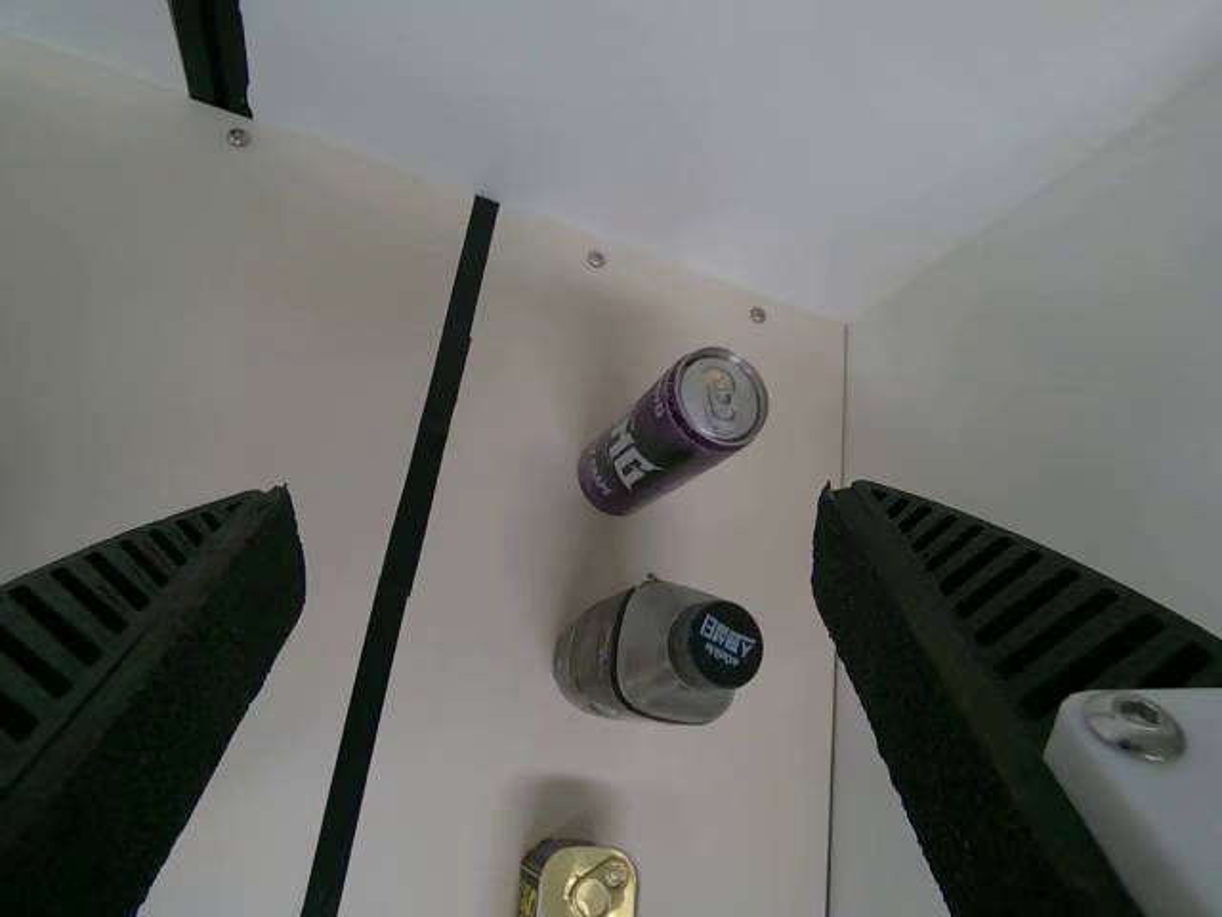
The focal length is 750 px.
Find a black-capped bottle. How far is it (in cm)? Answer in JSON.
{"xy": [663, 650], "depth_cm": 34.1}
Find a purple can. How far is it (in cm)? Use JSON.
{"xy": [707, 409], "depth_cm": 38.1}
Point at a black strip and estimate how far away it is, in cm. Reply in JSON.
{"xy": [210, 29], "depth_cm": 44.3}
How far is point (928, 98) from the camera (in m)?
0.43
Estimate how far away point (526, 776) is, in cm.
43.9
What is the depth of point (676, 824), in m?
0.46
